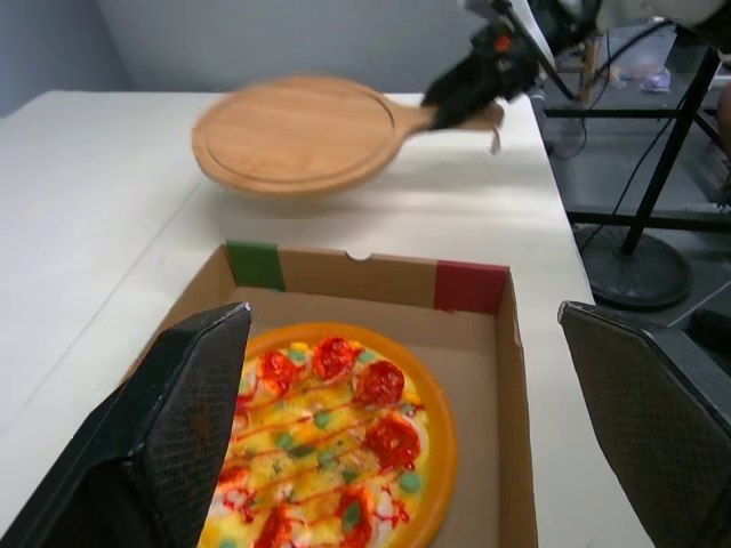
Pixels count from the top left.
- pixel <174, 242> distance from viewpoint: 43 cm.
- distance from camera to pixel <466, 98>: 39 cm.
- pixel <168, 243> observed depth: 43 cm.
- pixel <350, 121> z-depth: 42 cm.
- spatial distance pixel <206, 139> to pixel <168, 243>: 11 cm.
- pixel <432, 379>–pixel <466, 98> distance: 25 cm.
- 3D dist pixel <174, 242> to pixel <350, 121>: 20 cm.
